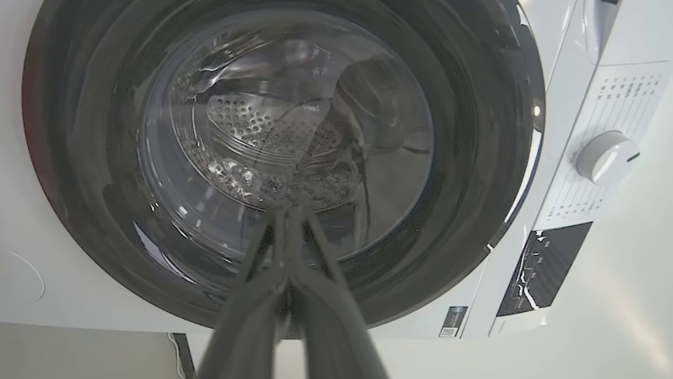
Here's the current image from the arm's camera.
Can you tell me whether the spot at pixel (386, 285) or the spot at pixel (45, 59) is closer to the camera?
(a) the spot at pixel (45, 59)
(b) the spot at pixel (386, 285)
a
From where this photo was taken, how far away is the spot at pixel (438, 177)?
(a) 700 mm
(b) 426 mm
b
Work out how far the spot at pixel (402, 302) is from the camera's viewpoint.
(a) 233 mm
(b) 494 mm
b
